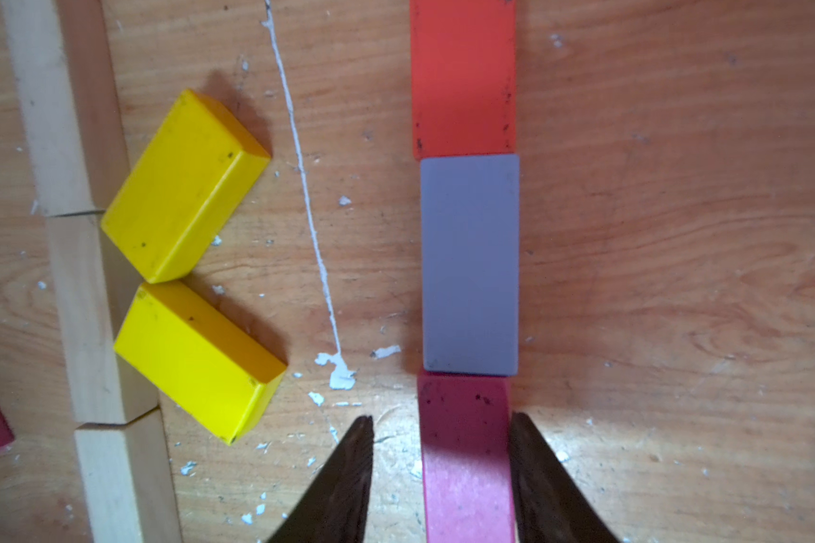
In the gripper's camera frame, the direction toward the grey-purple block located at column 470, row 187 is up.
In the gripper's camera frame, the direction toward the red block located at column 463, row 4 is up.
Relative to the jaws, the side-to-side position of the red block located at column 463, row 4 is 0.5 centimetres right.
